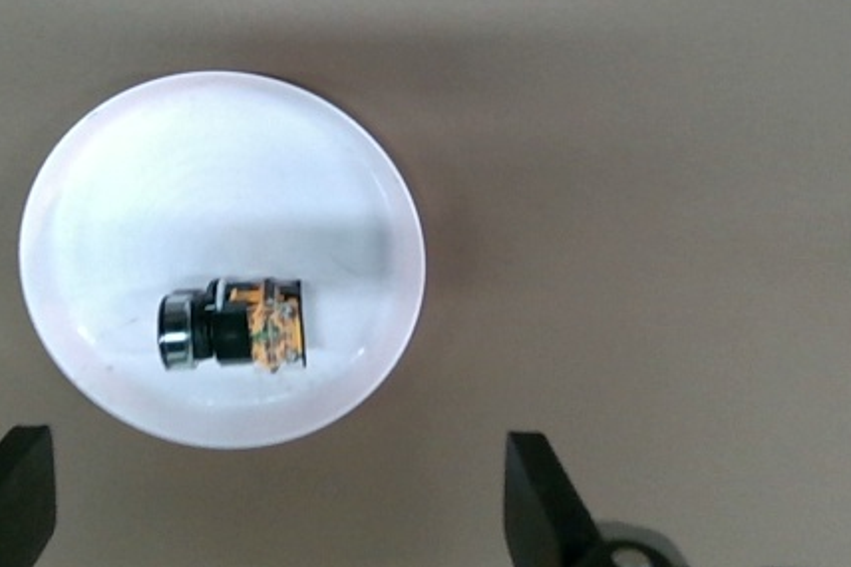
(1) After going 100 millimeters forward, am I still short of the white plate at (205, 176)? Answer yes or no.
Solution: yes
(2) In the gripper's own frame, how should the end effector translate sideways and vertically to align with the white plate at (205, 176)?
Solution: left by 4.8 centimeters; up by 3.4 centimeters
